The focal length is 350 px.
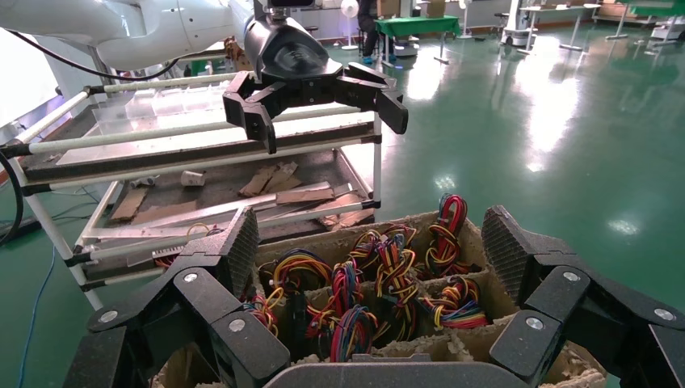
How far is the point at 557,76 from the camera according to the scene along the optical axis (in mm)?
3892

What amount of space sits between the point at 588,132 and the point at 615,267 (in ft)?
5.191

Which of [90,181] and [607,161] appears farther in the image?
[607,161]

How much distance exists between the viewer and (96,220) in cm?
121.2

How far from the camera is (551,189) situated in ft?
6.789

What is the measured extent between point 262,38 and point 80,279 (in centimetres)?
107.7

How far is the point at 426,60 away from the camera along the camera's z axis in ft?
15.304

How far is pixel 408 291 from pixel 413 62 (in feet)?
15.313

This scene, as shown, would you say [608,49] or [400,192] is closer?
[400,192]

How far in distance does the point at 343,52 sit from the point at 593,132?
336.3cm

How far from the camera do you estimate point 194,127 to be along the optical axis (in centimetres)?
104.0

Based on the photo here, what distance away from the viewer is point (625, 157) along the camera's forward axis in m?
2.362

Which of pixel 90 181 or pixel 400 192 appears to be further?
pixel 400 192

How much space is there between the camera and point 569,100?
3262 mm

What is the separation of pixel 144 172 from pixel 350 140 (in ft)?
2.013

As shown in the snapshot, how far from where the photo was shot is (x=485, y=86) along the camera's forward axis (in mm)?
3696

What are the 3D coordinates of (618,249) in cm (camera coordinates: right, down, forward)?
(128.5, 24.3, 164.0)

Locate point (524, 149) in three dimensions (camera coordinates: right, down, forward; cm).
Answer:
(128.3, -34.7, 250.5)

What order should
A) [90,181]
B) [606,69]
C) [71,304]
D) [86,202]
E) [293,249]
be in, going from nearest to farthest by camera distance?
[293,249], [90,181], [71,304], [86,202], [606,69]

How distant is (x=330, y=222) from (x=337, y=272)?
3.208ft

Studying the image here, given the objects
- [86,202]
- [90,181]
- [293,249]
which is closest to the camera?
[293,249]

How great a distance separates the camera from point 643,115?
2953mm

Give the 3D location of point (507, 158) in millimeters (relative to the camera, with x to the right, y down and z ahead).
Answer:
(1111, -265, 2397)
